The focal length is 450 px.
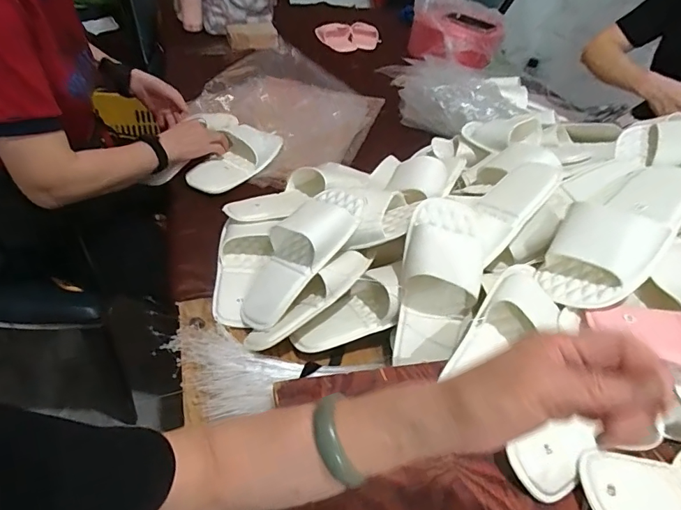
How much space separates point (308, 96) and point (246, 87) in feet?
0.511

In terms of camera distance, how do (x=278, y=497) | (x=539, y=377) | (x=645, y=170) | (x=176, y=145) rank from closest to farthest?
(x=539, y=377), (x=278, y=497), (x=645, y=170), (x=176, y=145)

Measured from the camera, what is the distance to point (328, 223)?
0.578 metres

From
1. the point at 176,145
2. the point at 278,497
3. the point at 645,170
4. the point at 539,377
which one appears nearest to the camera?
the point at 539,377

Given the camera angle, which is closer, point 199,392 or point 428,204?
point 199,392

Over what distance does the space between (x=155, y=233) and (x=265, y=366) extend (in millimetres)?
410

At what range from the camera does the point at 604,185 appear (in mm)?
673

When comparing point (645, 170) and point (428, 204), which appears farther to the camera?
point (645, 170)

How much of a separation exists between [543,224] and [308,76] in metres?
0.764

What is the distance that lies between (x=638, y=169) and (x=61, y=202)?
2.691ft

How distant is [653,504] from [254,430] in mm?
379

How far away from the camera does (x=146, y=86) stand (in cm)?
98.5

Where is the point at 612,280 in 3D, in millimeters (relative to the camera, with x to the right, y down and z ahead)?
(306, 29, 545)

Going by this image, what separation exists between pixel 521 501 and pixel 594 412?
24.6 centimetres

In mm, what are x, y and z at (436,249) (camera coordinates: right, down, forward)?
(110, -7, 543)

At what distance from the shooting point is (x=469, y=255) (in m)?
0.552

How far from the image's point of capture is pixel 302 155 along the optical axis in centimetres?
95.1

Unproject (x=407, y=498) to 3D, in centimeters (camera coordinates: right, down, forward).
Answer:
(6.1, 22.7, 43.0)

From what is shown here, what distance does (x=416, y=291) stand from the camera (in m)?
0.574

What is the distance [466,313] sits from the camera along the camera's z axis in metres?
0.578

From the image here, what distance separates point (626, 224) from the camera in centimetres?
55.7

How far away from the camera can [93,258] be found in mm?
806
